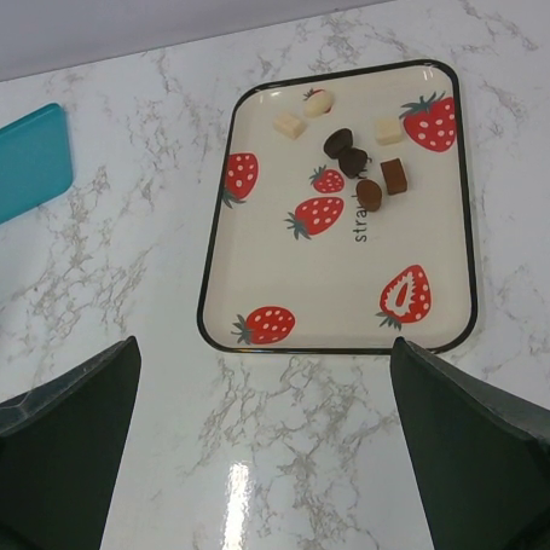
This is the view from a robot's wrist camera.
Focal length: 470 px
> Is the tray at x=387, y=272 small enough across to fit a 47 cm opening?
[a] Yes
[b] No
[a]
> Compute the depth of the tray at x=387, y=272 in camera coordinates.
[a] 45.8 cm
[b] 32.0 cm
[a]
